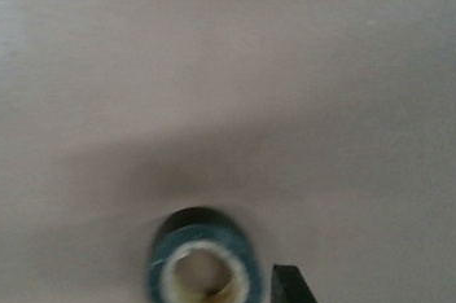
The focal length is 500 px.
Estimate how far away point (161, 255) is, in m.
0.207
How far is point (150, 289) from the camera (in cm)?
21.0
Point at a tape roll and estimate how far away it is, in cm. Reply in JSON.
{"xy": [205, 282], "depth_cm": 22.4}
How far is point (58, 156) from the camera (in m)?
0.218
